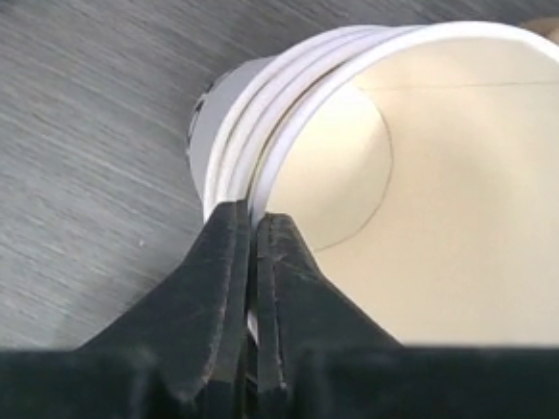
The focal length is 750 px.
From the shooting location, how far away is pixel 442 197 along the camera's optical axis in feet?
0.719

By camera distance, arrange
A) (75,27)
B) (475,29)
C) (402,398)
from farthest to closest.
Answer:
(75,27), (475,29), (402,398)

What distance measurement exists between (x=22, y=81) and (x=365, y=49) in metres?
0.214

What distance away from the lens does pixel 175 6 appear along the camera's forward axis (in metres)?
0.320

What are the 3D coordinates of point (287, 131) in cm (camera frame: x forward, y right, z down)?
(13.8, 0.1, -1.4)

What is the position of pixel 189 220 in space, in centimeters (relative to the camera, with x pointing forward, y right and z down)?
(33.9, -4.0, 0.4)

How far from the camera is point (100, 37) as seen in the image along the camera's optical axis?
317 millimetres

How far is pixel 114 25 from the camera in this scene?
0.317 meters

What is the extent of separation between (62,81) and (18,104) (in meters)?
0.021

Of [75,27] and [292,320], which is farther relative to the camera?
[75,27]

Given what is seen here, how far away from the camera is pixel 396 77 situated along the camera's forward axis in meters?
0.221

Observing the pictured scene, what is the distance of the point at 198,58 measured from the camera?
0.326 metres

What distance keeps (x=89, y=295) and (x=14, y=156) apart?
69 millimetres

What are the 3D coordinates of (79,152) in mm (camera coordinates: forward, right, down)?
(324, -87, -25)

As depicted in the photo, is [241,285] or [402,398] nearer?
[402,398]

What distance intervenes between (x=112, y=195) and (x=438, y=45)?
20.4 cm

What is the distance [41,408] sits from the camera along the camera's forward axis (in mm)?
33

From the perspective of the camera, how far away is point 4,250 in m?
0.325

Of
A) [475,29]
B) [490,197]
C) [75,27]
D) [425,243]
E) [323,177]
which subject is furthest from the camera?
[75,27]

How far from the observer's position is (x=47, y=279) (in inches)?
13.05

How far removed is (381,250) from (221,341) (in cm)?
16.0

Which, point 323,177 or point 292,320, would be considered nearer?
point 292,320

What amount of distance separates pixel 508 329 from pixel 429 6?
0.663 ft
